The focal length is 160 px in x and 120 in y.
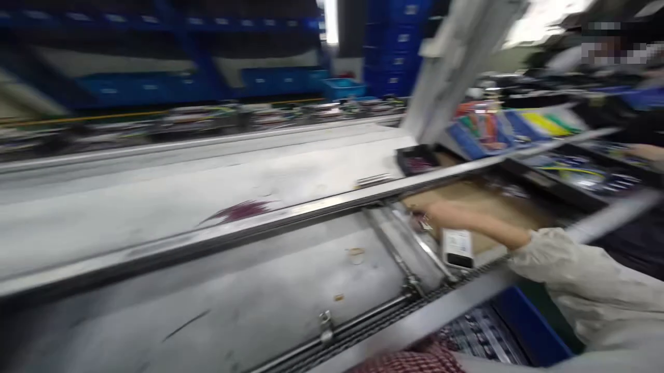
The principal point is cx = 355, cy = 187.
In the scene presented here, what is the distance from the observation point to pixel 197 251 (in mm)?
364

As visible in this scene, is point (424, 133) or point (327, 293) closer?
point (327, 293)

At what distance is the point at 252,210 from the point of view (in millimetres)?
445

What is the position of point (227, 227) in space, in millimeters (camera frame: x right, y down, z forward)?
(-293, 122, 373)

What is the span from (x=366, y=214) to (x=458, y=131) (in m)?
0.551

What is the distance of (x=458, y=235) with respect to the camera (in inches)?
17.31

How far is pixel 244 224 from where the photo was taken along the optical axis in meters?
0.377

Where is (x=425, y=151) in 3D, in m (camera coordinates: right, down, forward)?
(0.255, -0.171, 0.590)

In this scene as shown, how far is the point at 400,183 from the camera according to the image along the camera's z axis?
18.84 inches

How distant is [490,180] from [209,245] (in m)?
0.932

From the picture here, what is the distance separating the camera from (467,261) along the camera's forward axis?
39.6cm

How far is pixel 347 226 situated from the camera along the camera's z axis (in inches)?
18.99

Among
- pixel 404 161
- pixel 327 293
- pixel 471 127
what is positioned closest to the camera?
pixel 327 293

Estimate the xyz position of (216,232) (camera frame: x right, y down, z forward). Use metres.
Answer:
(-0.311, 0.135, 0.363)

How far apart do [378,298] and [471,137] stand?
723 mm

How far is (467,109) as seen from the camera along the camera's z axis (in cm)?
65.1

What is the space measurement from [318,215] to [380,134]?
467mm

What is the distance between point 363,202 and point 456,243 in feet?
0.925

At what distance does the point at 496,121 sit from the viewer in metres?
0.664

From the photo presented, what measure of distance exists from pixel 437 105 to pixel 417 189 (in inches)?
16.13

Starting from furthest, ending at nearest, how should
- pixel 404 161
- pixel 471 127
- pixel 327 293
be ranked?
pixel 471 127, pixel 404 161, pixel 327 293
